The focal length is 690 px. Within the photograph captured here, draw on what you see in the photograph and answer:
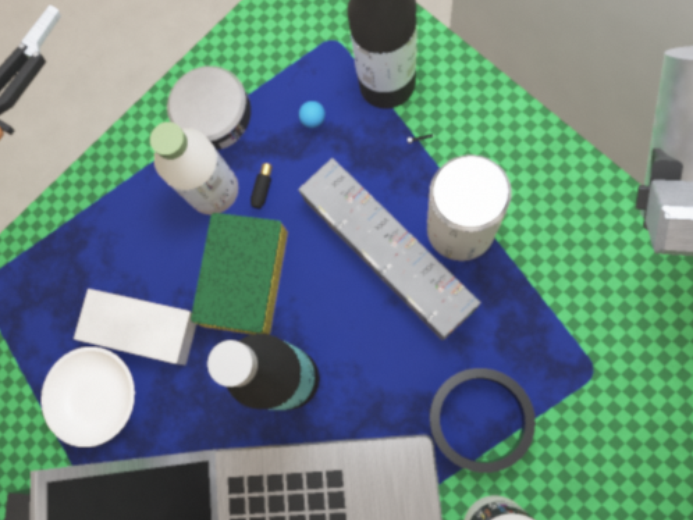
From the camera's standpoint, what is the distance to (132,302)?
679 millimetres

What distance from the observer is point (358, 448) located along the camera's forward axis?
64.5 centimetres

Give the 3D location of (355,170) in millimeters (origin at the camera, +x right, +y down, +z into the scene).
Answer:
(8, -93, 717)

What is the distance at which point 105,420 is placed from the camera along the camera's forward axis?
0.68m

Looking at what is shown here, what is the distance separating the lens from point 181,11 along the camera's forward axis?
5.415ft

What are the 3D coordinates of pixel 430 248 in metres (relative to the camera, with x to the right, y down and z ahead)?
(0.083, -0.011, 0.692)

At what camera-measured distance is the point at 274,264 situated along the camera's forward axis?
667mm

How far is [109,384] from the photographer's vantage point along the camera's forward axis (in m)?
0.69

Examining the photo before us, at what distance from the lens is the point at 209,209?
70.3cm

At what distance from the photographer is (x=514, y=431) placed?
648mm

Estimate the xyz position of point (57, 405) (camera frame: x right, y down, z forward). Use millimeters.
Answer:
(-295, 149, 681)

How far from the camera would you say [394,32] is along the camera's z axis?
58.9 cm
